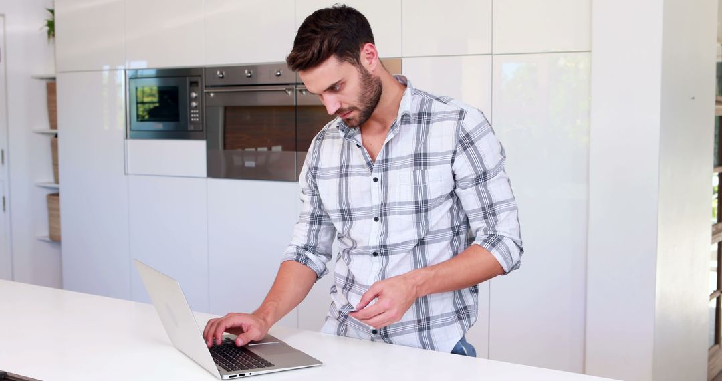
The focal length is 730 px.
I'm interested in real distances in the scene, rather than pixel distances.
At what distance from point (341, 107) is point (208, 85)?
2248mm

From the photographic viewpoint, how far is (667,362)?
9.53ft

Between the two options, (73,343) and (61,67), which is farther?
(61,67)

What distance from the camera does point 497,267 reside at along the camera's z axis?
1641 mm

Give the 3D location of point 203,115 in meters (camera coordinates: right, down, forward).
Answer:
(-0.83, -0.40, 3.86)

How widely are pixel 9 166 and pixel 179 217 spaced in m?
1.58

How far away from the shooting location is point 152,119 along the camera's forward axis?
4039mm

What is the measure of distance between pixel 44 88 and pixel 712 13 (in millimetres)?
4010

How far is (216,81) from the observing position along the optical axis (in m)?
3.76

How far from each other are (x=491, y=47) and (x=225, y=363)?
195 centimetres

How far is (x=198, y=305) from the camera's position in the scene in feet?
12.8

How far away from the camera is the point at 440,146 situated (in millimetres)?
1714

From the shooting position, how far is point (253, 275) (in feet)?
12.1

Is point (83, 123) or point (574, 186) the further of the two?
point (83, 123)

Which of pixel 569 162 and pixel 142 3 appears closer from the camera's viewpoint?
pixel 569 162

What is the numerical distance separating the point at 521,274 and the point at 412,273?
156 centimetres

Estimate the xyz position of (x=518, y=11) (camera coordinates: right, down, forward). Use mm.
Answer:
(627, -715, 2908)

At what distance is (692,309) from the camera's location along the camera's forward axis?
3172 millimetres

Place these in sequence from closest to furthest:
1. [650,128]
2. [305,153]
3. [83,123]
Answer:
1. [650,128]
2. [305,153]
3. [83,123]

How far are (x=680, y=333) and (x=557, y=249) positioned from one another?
0.66 meters

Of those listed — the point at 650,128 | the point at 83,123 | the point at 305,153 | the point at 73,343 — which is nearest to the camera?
the point at 73,343

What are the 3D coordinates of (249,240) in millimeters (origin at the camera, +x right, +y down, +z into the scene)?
(-566, 252, 3689)

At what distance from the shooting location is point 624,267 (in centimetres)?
277
